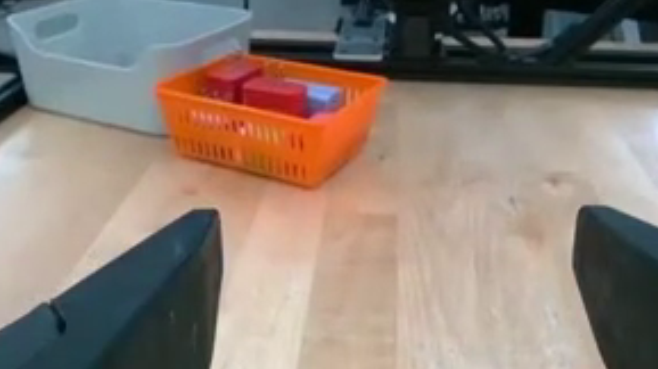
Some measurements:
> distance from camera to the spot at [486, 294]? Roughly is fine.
I'd estimate 0.42 metres.
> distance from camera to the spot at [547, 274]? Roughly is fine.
I'd estimate 0.44 metres.
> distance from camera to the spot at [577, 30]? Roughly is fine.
I'd estimate 0.71 metres.
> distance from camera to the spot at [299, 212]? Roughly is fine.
I'd estimate 0.50 metres.
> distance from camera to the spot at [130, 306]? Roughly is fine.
I'd estimate 0.08 metres.
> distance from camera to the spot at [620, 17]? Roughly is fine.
I'd estimate 0.70 metres.
